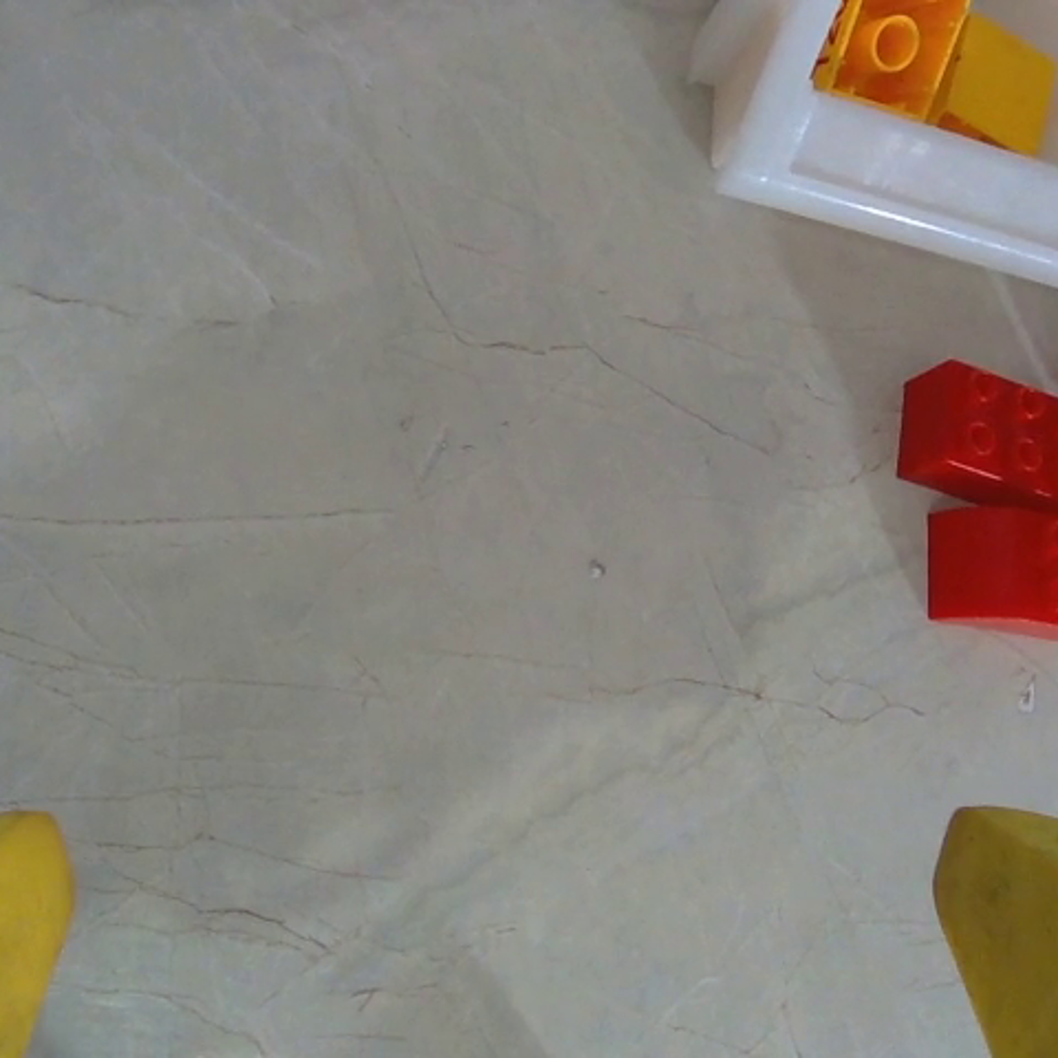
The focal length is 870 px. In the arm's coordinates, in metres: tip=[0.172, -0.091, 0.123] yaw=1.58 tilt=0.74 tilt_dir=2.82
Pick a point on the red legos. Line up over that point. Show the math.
Red legos: at (1019, 441)
Spot straight below the gripper: (358, 799)
Gap right in the image ≈ 0.178 m
Gap up in the image ≈ 0.093 m
Image right, in the arm's axes = (cos(yaw), sin(yaw)) = (cos(1.58), sin(1.58)) = (-0.009, 1.000)
Image up, in the arm's axes = (-sin(yaw), cos(yaw)) = (-1.000, -0.009)
Move = gap right × image right + gap up × image up = 0.178 × (-0.009, 1.000) + 0.093 × (-1.000, -0.009) = (-0.095, 0.177) m
Target = tip + move = (0.172, -0.091) + (-0.095, 0.177) = (0.077, 0.086) m
Distance to move = √((-0.095)² + 0.177²) = 0.201 m
Lined up to begin with (within 0.02 m)? 0.201 ≥ 0.02, so no
